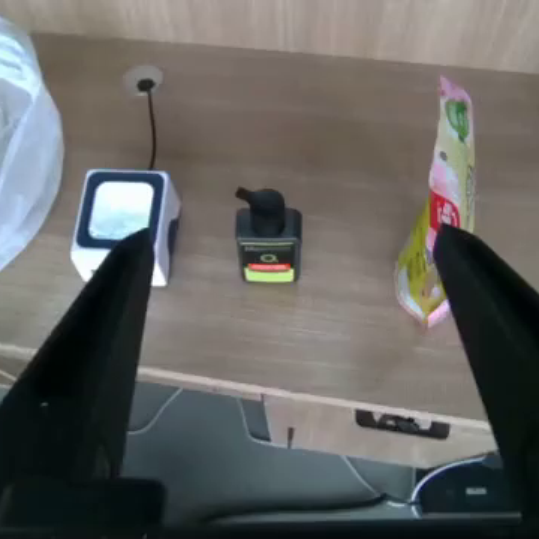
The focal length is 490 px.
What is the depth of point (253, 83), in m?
0.665
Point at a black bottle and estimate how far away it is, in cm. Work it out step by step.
Location: (265, 222)
Edge pixels: (235, 235), (300, 235)
Size in the image = 300 − 235 = 65 px
True size ≈ 6.1 cm
Depth = focal length × true size / size in the image = 490 × 6.1 / 65 = 46.0 cm
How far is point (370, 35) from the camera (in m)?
0.635
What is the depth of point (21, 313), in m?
0.537
